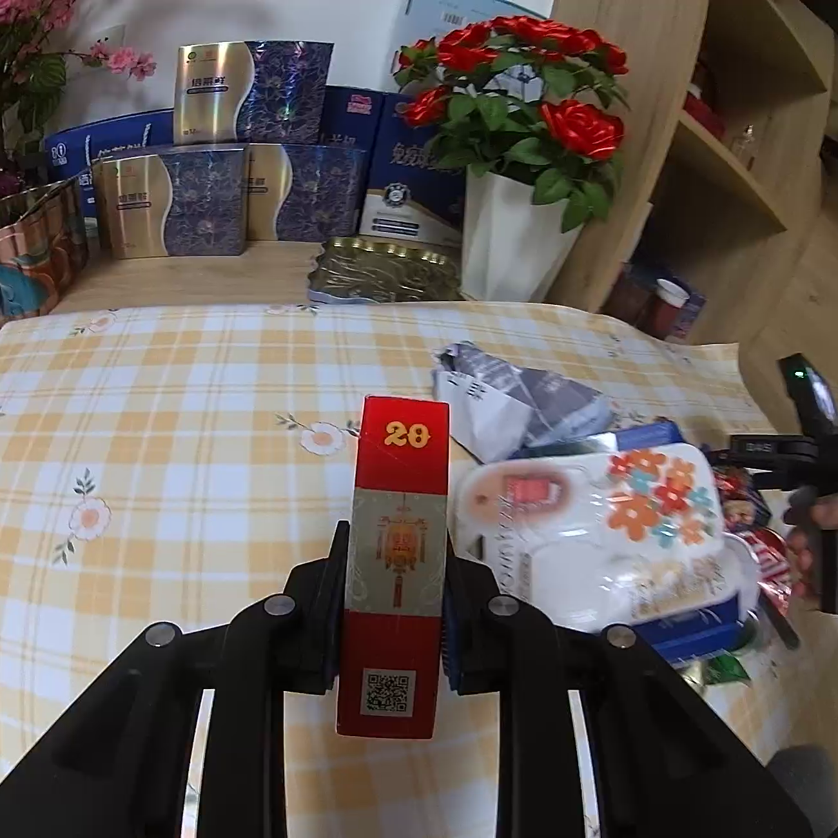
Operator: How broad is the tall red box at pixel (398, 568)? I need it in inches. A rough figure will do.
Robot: 1 inch
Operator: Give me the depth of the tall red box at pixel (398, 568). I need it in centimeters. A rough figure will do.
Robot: 9 centimeters
